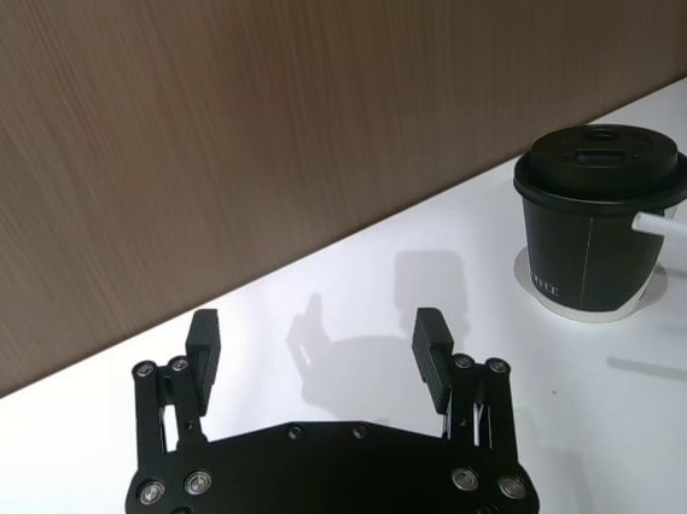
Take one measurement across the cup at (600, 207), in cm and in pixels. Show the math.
Physical span ~ 12.0 cm
Edges: (600, 124), (600, 321)
Apparent span = 321 - 124 = 197 px
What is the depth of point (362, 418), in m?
0.258
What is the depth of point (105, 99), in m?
0.315
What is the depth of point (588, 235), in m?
0.261
